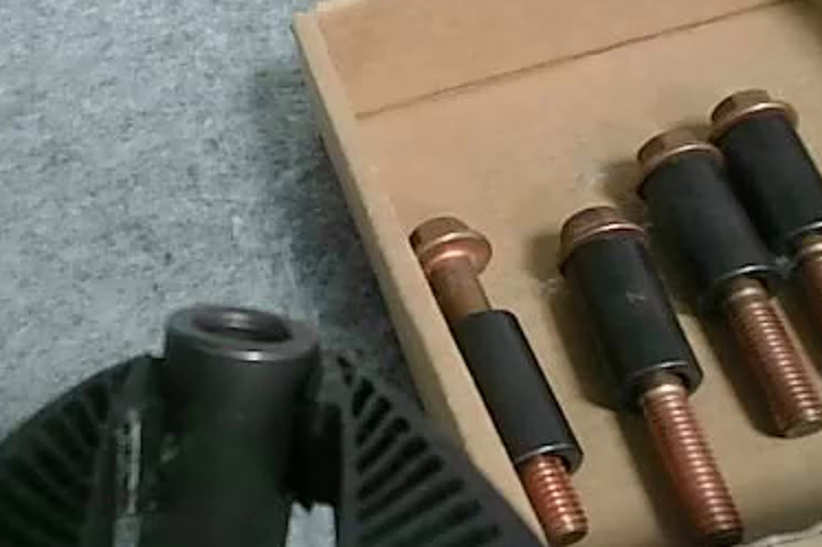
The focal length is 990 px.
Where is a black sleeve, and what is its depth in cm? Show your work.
Pixel: (220, 486)
Edges: (140, 460), (311, 479)
Size in pixels = √((311 - 140)² + (479 - 460)²) = 172 px
True size ≈ 2.2 cm
Depth = focal length · true size / size in pixels = 990 · 2.2 / 172 = 12.7 cm
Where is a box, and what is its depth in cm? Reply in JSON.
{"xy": [587, 27], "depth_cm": 26.7}
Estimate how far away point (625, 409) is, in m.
0.198
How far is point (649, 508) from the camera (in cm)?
18.6
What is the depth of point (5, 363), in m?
0.231
